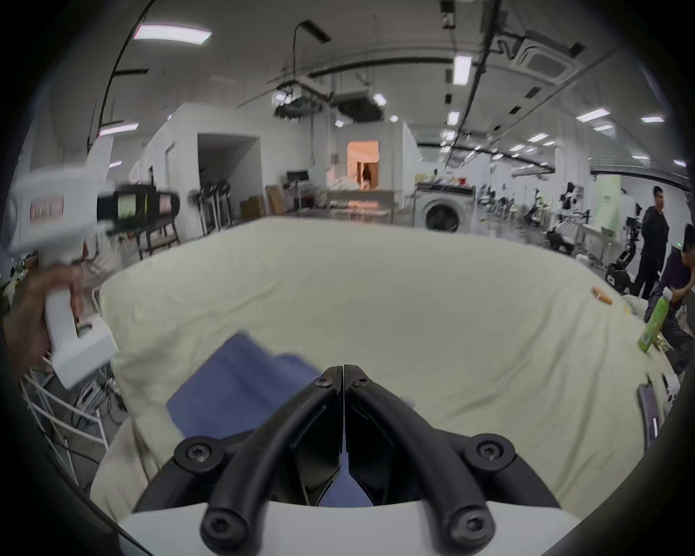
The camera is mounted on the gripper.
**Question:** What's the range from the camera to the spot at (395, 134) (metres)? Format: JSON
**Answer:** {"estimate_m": 5.52}

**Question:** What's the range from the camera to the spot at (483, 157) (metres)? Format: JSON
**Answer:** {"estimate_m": 5.74}

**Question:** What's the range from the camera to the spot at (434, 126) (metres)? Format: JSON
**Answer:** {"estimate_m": 5.89}

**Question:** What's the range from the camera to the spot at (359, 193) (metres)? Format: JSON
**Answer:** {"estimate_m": 2.03}

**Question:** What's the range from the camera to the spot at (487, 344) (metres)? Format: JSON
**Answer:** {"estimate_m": 0.26}

